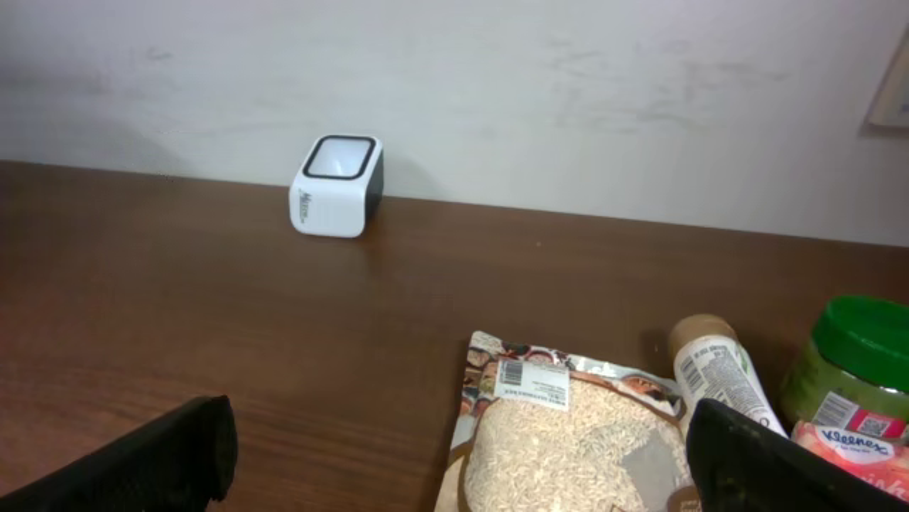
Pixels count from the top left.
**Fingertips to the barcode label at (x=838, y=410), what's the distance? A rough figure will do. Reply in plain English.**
The gap from the gripper tips to the barcode label at (x=838, y=410) is around 0.30 m.

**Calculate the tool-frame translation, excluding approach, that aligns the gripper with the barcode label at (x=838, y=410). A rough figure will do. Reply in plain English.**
The sideways and vertical offset from the gripper's axis to the barcode label at (x=838, y=410) is 0.23 m right and 0.13 m down.

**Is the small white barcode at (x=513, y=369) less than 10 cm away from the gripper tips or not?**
No.

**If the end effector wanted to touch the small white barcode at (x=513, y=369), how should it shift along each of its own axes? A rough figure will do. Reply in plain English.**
Using the gripper's own axes, the move from the fingertips to the small white barcode at (x=513, y=369) is 0.04 m right, 0.13 m down and 0.18 m forward.

